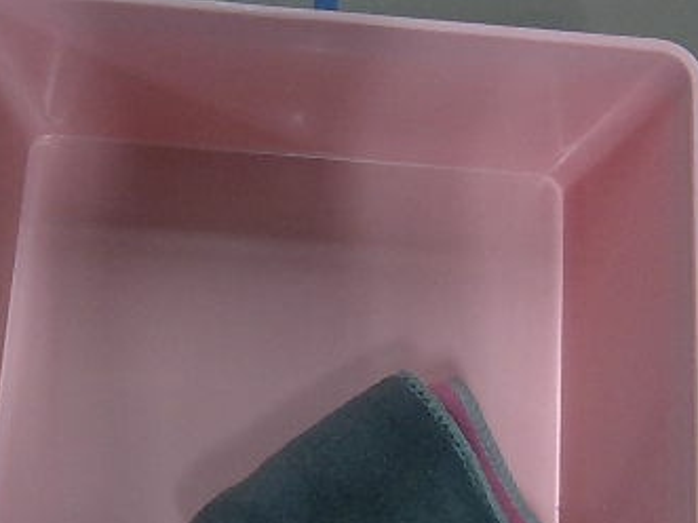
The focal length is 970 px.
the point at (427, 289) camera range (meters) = 0.40
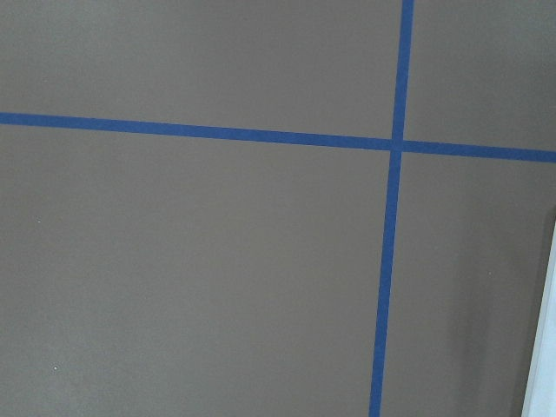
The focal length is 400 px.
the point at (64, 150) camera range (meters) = 0.35
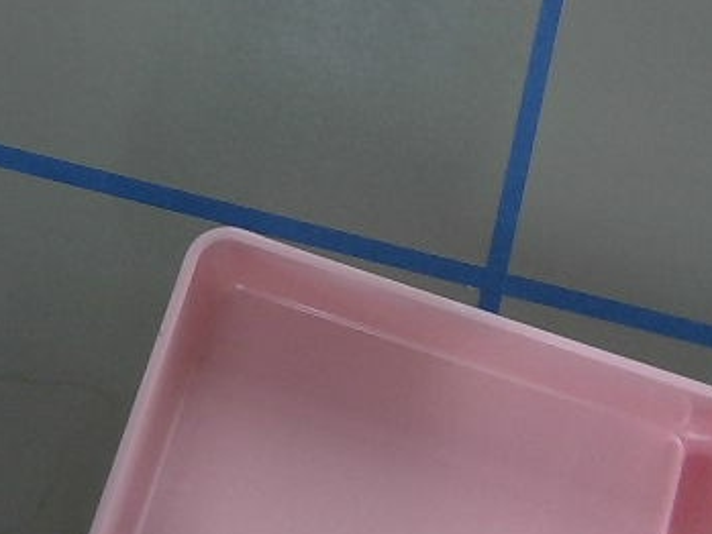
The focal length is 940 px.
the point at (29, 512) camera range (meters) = 0.41
